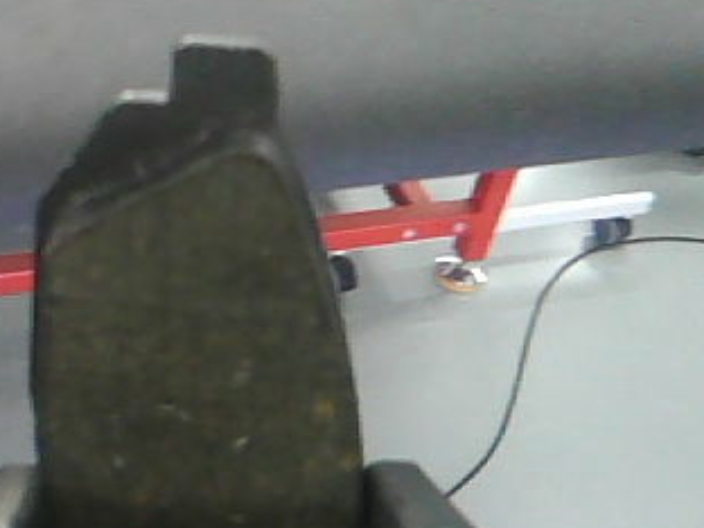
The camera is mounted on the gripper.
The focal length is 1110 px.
From the viewpoint of this photo, the point at column 675, row 233 is 212.6 cm away.
The picture puts the point at column 497, row 89 at a depth of 70.1 cm.
Of the point at column 298, row 226 and the point at column 522, row 109, the one sitting further away is the point at column 522, row 109.
The point at column 242, row 285 appears at a camera distance of 11.0 cm.
